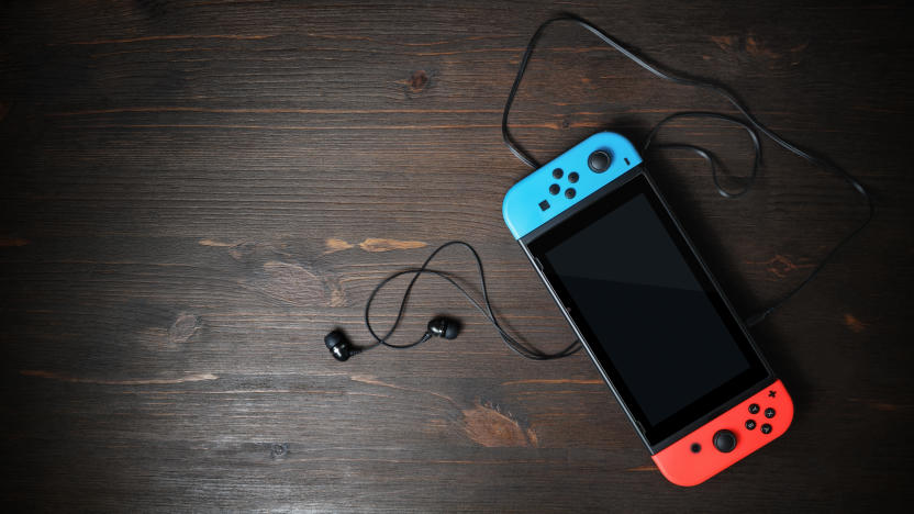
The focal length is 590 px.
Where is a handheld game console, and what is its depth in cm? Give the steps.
Location: (647, 310)
Opposite edges: (555, 158), (739, 458)
Span in the image = sqrt((739 - 555)^2 + (458 - 158)^2) = 352 px
Physical span: about 23.9 cm
Distance = focal length * physical span / span in the image = 590 * 23.9 / 352 = 40.1 cm
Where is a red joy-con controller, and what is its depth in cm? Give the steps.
Location: (727, 437)
Opposite edges: (664, 476), (790, 400)
Span in the image = sqrt((790 - 664)^2 + (476 - 400)^2) = 147 px
Physical span: about 10.1 cm
Distance = focal length * physical span / span in the image = 590 * 10.1 / 147 = 40.5 cm
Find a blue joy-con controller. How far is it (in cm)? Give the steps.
Location: (567, 181)
Opposite edges: (504, 221), (630, 142)
Span in the image = sqrt((630 - 504)^2 + (221 - 142)^2) = 149 px
Physical span: about 10.1 cm
Distance = focal length * physical span / span in the image = 590 * 10.1 / 149 = 40.0 cm
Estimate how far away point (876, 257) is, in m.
0.422
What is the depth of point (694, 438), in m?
0.403
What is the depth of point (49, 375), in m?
0.439
